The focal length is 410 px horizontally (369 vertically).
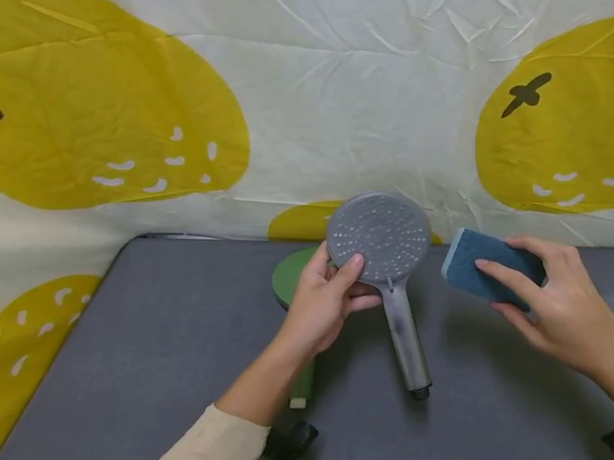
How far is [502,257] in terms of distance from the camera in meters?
0.39

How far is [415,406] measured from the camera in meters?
0.52

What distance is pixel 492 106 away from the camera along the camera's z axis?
419 millimetres

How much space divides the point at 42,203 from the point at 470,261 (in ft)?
1.78

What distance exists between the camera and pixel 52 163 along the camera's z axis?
0.58 m

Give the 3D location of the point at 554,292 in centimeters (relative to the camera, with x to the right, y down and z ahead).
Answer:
(22.2, 6.4, 34.1)

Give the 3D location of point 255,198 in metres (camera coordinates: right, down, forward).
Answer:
(-0.077, -0.054, 0.659)

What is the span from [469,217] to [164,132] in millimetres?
447

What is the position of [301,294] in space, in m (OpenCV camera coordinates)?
(-0.004, 0.073, 0.436)

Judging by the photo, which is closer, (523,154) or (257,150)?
(523,154)

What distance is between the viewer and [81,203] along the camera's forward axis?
0.65m

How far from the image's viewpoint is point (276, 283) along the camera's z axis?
0.64m

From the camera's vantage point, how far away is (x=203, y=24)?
0.44 metres

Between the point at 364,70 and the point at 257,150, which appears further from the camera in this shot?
the point at 257,150

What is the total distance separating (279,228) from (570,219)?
475 millimetres

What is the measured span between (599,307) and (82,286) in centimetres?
69.7

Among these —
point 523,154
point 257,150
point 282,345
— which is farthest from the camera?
point 257,150

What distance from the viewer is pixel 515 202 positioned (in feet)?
1.79

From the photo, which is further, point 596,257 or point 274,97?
point 596,257

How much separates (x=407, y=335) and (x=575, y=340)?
0.17 meters

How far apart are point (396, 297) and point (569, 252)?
0.19 m

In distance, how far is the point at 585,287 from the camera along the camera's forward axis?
0.34m

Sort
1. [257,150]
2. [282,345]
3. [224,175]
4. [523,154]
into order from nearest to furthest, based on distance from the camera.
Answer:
[282,345]
[523,154]
[257,150]
[224,175]
